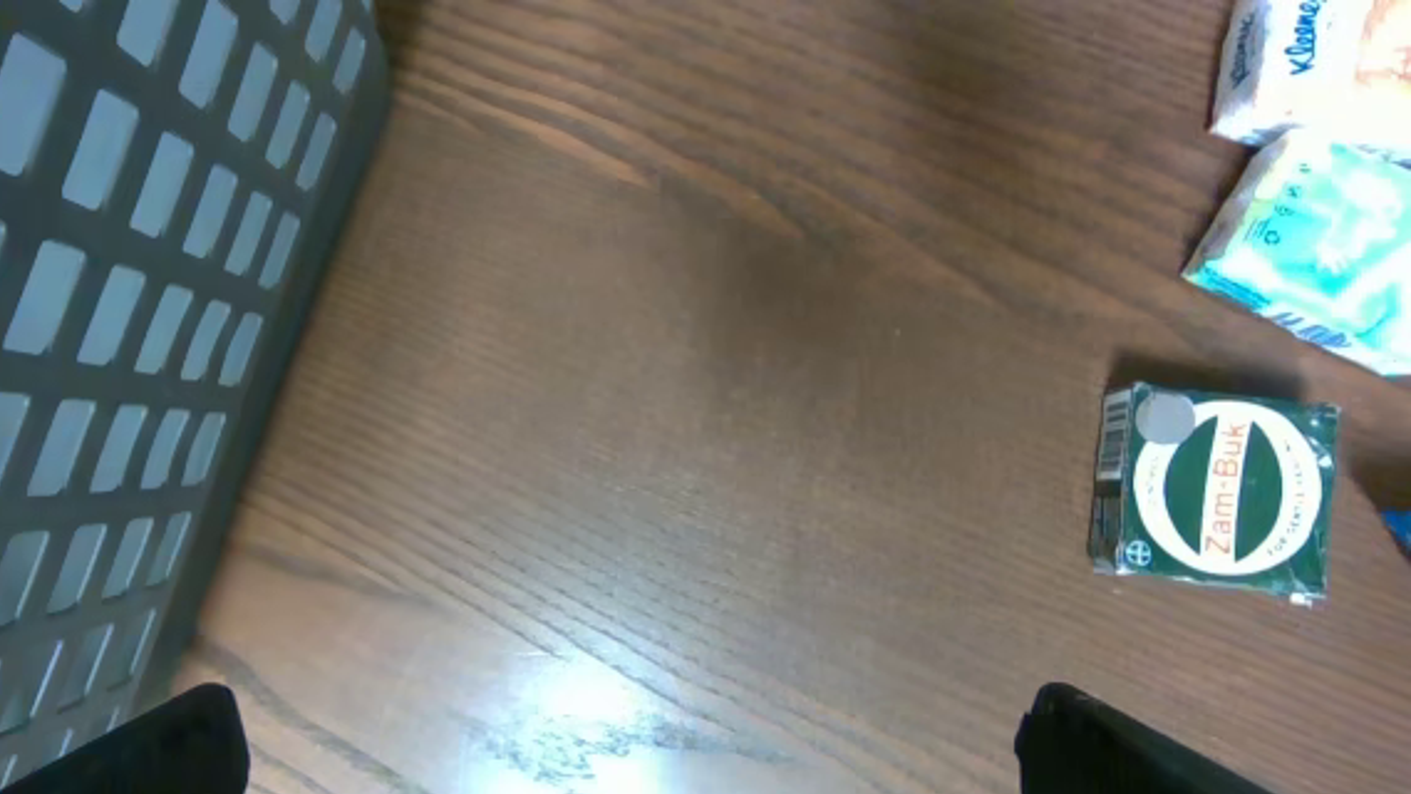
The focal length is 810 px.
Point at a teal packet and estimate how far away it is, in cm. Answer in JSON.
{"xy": [1303, 256], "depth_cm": 25.3}
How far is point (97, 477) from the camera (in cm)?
22.0
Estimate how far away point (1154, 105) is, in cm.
28.8
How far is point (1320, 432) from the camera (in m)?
0.252
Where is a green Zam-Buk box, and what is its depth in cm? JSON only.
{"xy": [1216, 460], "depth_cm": 25.6}
